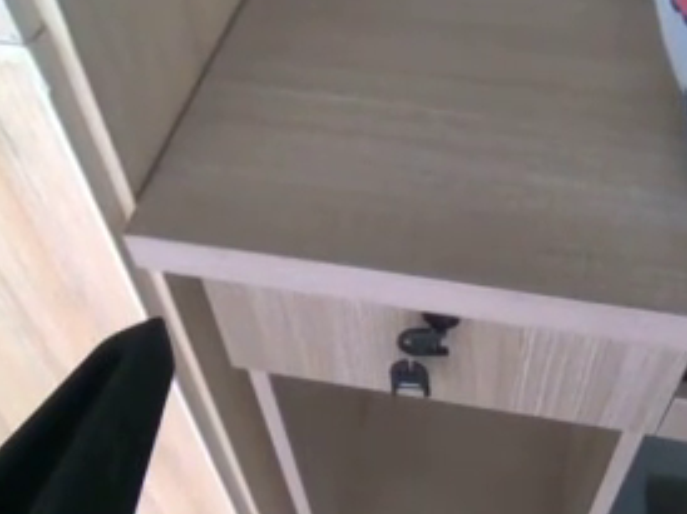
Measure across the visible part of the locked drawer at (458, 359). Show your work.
Actual span ≈ 28.6 cm
Endpoints: (218, 320), (673, 394)
Apparent span = sqrt((673 - 218)^2 + (394 - 320)^2) = 461 px
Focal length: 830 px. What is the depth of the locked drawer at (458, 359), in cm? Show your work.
Distance = focal length * actual span / apparent span = 830 * 28.6 / 461 = 51.5 cm
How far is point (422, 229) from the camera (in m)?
0.444
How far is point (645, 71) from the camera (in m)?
0.520
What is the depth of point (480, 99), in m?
0.502
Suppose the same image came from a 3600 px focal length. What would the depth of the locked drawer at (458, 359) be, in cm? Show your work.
Distance = focal length * actual span / apparent span = 3600 * 28.6 / 461 = 223.3 cm
